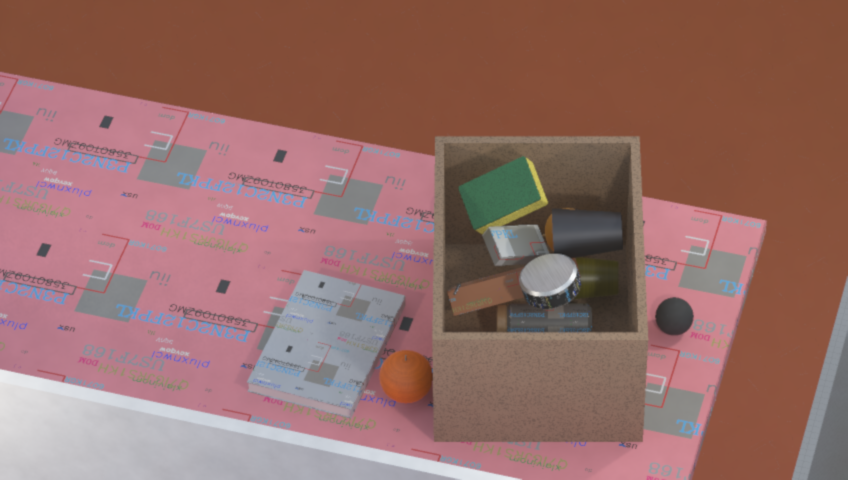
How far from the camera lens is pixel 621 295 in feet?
17.331

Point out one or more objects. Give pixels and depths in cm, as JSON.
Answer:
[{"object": "jar", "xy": [544, 319], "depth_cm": 517.5}, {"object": "ball", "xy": [674, 316], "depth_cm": 519.0}]

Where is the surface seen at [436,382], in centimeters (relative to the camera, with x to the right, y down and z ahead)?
(1.8, 20.1, 500.1)

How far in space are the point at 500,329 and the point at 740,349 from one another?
3.534ft

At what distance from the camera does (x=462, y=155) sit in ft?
17.122

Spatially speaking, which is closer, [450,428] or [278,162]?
[450,428]

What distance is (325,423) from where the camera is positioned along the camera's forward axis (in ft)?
16.800

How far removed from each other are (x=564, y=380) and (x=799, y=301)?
4.359ft

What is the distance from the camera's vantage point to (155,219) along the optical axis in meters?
5.405

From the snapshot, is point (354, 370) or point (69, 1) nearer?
point (354, 370)

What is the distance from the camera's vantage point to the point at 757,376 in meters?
6.118

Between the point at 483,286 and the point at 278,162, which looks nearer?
the point at 483,286

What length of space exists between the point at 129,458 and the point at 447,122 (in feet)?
6.657

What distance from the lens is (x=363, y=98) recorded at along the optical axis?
6.600 metres

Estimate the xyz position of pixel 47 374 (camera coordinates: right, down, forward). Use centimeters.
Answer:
(-55.1, 19.7, 519.1)

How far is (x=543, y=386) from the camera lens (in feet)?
16.419

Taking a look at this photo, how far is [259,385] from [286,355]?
0.226 feet

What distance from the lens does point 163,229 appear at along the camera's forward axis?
539.0 centimetres
